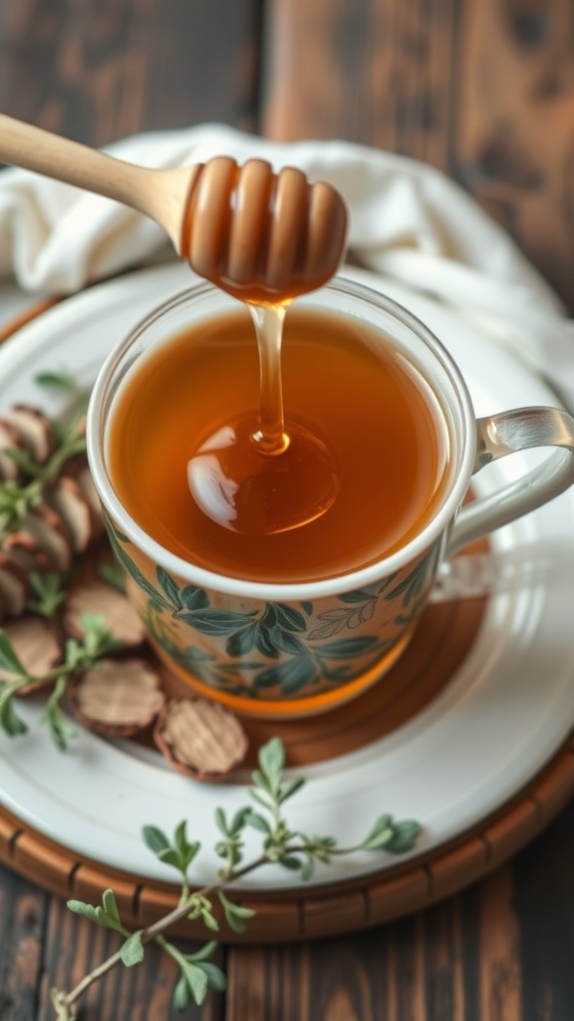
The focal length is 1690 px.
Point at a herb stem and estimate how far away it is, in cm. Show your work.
Location: (150, 936)
Edges: (56, 1008), (264, 854)
Size in pixels = sqrt((264 - 56)^2 + (1008 - 854)^2) = 259 px
True size: about 6.2 cm
Depth = focal length * true size / size in pixels = 1690 * 6.2 / 259 = 40.5 cm
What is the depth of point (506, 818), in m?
0.43
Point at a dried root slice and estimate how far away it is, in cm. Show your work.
Location: (200, 738)
Edges: (158, 717), (242, 760)
Size in pixels = sqrt((242 - 158)^2 + (760 - 717)^2) = 94 px
True size: about 2.4 cm
Depth = focal length * true size / size in pixels = 1690 * 2.4 / 94 = 43.1 cm
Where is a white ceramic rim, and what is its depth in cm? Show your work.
Location: (286, 588)
Edges: (96, 481), (473, 460)
Size in pixels = sqrt((473 - 96)^2 + (481 - 460)^2) = 378 px
True size: about 8.7 cm
Depth = focal length * true size / size in pixels = 1690 * 8.7 / 378 = 38.9 cm
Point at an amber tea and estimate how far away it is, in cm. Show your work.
Location: (320, 407)
Edges: (112, 443), (445, 453)
Size in pixels = sqrt((445 - 112)^2 + (453 - 443)^2) = 333 px
True size: about 8.5 cm
Depth = focal length * true size / size in pixels = 1690 * 8.5 / 333 = 43.1 cm
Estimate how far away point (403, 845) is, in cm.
41.5
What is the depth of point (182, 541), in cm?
41.6
